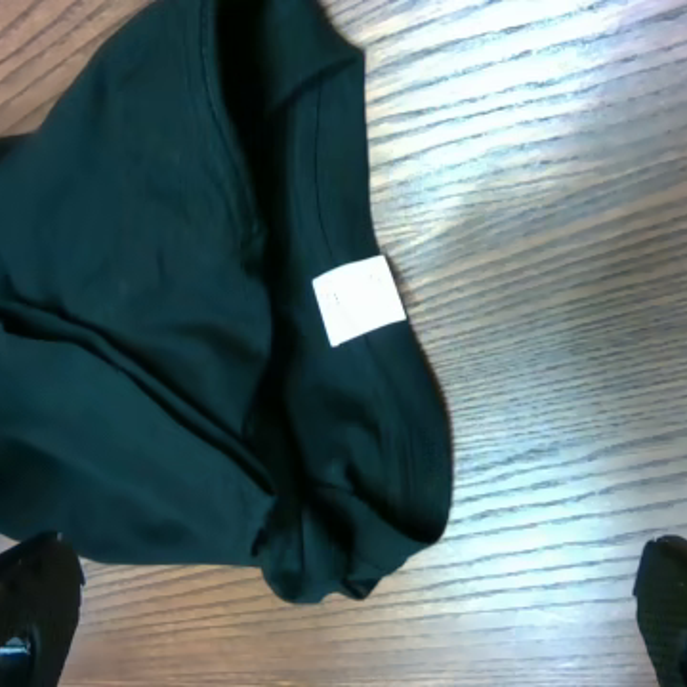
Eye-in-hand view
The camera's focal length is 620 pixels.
Prompt: Suppose the planner mirrors the frame horizontally. Which side, left or right, holds the black fabric at <115, 241>?
Response: Right.

Prompt: Hit the black fabric at <115, 241> sideways toward the nearest side edge of the frame. Which way is that, right or left?
Response: Left.

